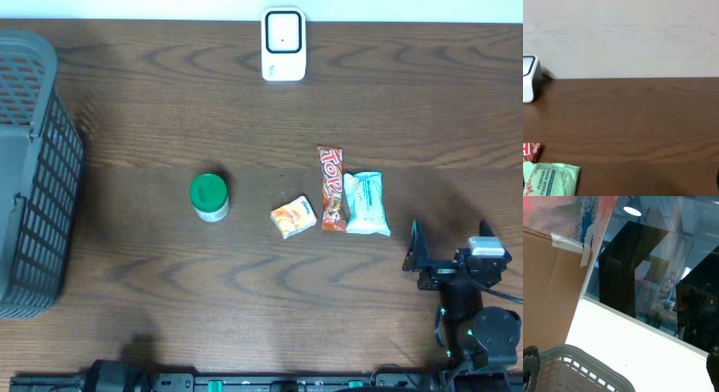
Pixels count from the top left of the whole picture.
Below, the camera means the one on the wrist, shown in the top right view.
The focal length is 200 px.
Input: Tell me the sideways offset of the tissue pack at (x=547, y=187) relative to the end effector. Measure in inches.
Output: It comes to 3.3in left.
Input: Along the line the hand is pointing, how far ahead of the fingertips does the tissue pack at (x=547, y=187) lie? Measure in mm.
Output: Still 105mm.
